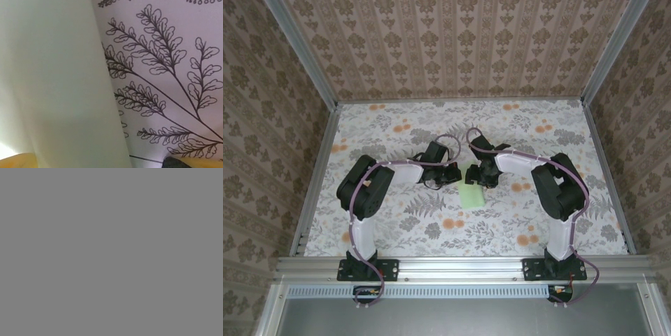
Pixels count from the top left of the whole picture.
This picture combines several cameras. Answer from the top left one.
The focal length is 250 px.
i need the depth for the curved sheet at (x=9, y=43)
I'd estimate 85 mm.
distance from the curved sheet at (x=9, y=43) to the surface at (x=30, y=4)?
About 17 mm, straight-line.
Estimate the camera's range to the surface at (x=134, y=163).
The surface at (x=134, y=163) sits about 94 mm away.
